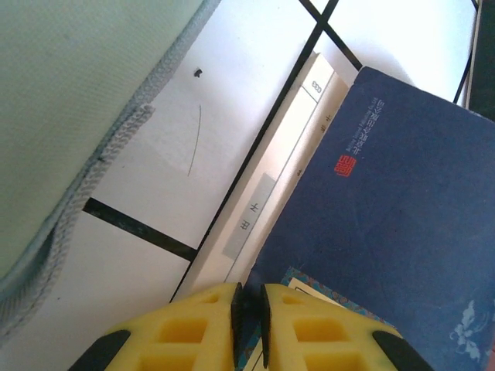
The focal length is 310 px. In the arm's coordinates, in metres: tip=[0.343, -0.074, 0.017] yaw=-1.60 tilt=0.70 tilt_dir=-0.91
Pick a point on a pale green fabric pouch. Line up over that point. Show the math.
Pale green fabric pouch: at (62, 117)
Where the gripper would land: (247, 296)
Error right in the picture ≈ -0.049 m
Error up in the picture ≈ 0.046 m
Picture right, in the arm's axes = (cos(yaw), sin(yaw)) = (cos(-1.60), sin(-1.60)) = (-0.029, -1.000)
Picture up, in the arm's axes = (-sin(yaw), cos(yaw)) = (1.000, -0.029)
Move = error right * picture right + error up * picture up = -0.049 * (-0.029, -1.000) + 0.046 * (1.000, -0.029) = (0.047, 0.048) m
Target = tip + move = (0.343, -0.074) + (0.047, 0.048) = (0.390, -0.026) m
Length of the move = sqrt(0.047^2 + 0.048^2) = 0.067 m
Lined up before the move (within 0.02 m)? 0.067 >= 0.02, so no
